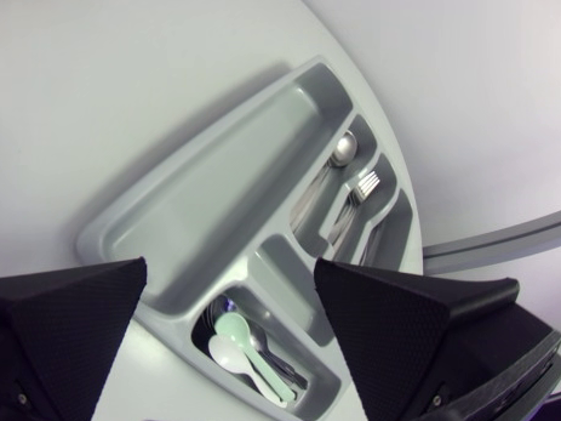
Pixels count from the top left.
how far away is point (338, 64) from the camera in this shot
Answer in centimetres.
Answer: 49.4
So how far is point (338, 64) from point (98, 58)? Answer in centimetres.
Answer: 45.1
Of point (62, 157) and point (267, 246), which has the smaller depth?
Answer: point (62, 157)
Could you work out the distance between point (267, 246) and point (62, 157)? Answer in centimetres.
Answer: 18.1
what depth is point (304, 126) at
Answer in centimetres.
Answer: 34.9
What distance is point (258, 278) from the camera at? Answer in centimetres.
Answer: 23.7
